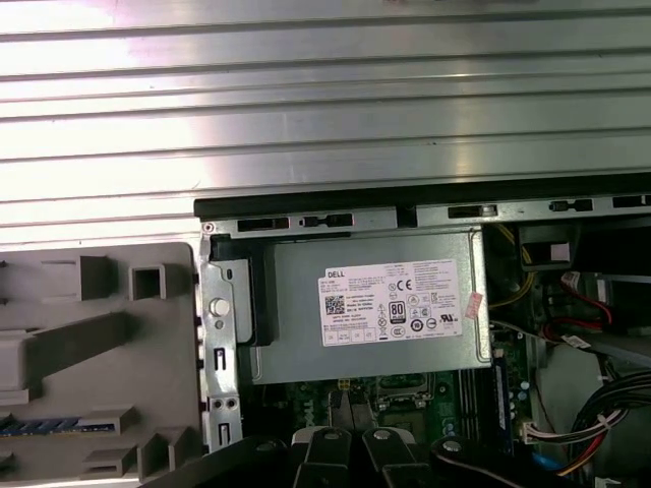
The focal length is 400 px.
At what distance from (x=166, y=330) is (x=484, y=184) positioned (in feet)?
0.988

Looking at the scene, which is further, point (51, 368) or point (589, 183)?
point (51, 368)

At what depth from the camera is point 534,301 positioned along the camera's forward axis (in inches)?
14.57

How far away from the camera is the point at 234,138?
38.4 centimetres

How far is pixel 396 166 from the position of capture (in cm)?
38.7

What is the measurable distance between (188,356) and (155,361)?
3.1 cm

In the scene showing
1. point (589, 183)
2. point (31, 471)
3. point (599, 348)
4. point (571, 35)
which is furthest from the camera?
point (571, 35)

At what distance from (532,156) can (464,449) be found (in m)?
0.360

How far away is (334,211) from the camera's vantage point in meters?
0.213

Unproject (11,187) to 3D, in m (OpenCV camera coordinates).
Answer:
(-0.299, -0.058, 0.378)

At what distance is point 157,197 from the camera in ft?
1.250

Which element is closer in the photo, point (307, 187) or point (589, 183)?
point (589, 183)

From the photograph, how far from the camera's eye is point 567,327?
1.076 ft

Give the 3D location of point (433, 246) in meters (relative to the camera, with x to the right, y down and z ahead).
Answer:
(0.060, -0.001, 0.223)

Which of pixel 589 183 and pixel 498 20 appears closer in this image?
pixel 589 183

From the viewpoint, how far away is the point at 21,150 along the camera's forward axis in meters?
0.380

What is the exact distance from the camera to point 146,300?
0.371 meters

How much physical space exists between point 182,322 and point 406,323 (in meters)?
0.234

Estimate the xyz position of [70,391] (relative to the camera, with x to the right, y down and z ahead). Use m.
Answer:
(-0.234, 0.132, 0.366)

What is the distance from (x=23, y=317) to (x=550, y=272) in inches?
18.41

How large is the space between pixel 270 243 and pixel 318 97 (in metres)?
0.223

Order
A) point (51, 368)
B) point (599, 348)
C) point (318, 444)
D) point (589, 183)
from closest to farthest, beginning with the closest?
1. point (318, 444)
2. point (589, 183)
3. point (51, 368)
4. point (599, 348)

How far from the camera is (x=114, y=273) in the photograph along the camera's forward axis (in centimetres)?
37.1
